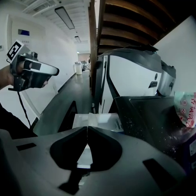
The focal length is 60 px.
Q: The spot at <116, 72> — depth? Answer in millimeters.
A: 427 millimeters
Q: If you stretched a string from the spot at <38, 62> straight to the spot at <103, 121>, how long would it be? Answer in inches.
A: 11.4 inches
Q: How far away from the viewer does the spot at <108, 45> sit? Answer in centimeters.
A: 105.7 centimeters
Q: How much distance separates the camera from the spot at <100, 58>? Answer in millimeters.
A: 586 millimeters
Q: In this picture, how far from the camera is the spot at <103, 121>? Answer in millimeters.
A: 228 millimeters
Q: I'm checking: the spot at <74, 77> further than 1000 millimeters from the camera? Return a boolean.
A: True
